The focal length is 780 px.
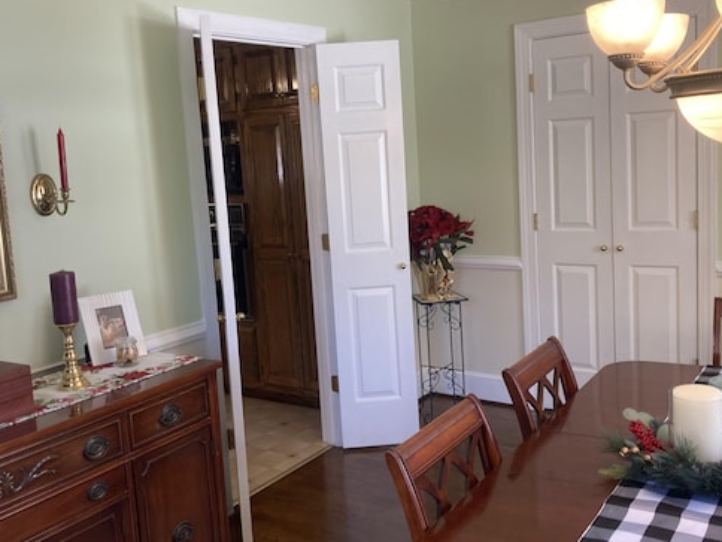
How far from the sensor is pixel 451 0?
172 inches

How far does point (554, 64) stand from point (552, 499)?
2992 mm

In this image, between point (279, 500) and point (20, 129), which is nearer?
point (20, 129)

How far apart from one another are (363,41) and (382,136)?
2.09ft

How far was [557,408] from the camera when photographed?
7.25ft

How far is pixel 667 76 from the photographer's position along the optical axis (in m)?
1.77

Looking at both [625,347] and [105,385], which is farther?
[625,347]

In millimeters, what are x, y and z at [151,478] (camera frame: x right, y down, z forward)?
(-613, 606, 2271)

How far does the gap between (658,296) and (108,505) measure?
293 centimetres

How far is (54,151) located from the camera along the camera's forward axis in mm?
2577

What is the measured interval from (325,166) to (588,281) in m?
1.55

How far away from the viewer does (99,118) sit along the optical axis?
2.73 m

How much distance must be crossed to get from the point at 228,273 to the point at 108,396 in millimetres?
837

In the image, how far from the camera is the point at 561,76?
4090 millimetres

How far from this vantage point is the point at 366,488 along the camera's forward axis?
3.51 metres

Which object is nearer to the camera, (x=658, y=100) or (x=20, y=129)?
(x=20, y=129)

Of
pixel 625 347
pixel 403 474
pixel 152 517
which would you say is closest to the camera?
pixel 403 474

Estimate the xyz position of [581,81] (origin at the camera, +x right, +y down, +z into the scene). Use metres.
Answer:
(1.14, -0.98, 4.05)

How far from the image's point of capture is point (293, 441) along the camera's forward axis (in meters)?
4.14

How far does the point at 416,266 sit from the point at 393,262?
22.6 inches

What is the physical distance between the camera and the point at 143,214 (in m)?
2.91

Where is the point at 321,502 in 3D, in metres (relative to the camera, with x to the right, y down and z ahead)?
(-0.17, 1.01, 3.40)

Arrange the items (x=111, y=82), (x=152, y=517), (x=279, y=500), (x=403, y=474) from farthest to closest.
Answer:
(x=279, y=500) → (x=111, y=82) → (x=152, y=517) → (x=403, y=474)
